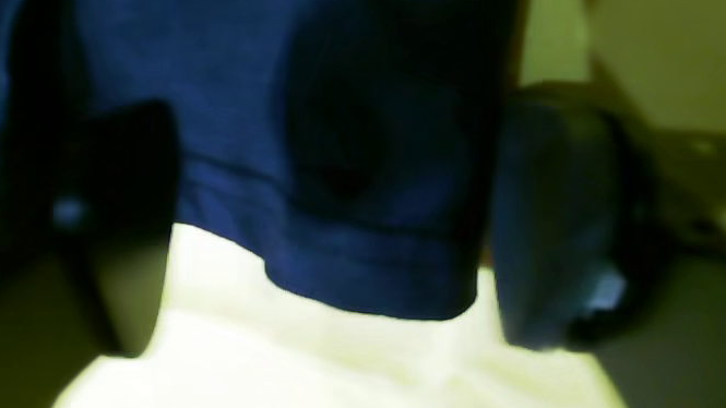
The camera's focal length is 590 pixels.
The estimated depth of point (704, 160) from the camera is 11.4 centimetres.
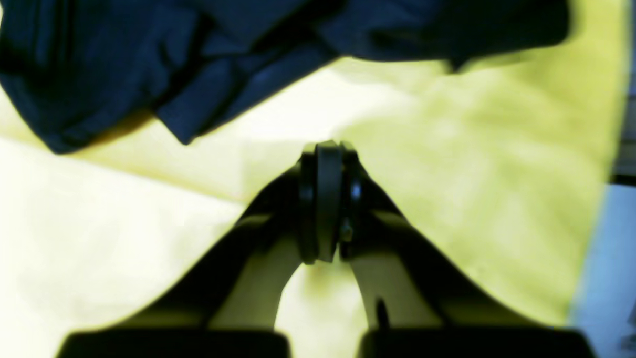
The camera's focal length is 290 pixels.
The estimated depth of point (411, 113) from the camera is 12.6 centimetres.
